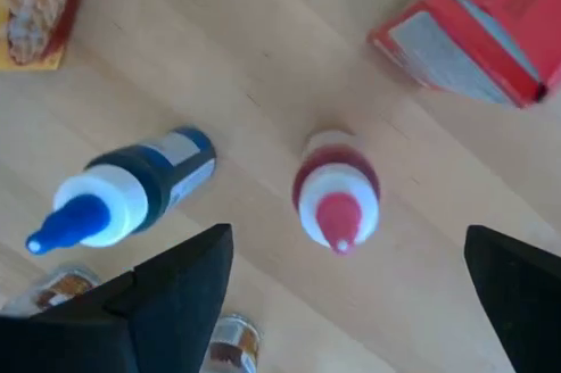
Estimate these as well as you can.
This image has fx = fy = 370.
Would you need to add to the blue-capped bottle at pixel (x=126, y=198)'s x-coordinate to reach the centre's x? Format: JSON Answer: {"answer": "yes"}
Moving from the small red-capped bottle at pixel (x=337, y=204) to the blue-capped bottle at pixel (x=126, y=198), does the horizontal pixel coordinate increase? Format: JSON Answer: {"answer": "no"}
